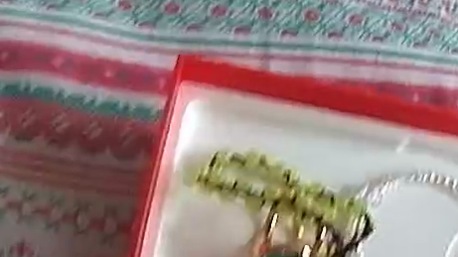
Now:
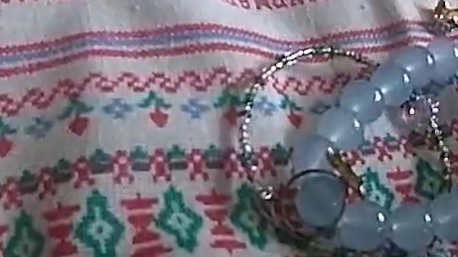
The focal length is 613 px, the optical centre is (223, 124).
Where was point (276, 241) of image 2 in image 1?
out of view
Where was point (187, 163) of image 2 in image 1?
out of view
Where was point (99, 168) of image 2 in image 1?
out of view
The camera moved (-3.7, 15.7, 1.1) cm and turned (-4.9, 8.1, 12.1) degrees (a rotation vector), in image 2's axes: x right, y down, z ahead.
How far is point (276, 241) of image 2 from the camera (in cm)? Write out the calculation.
Same point in image 1: out of view, so can't triangulate
Estimated depth ≈ 13.5 cm
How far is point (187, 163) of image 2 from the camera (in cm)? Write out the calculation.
Same point in image 1: out of view, so can't triangulate
Estimated depth ≈ 14.1 cm
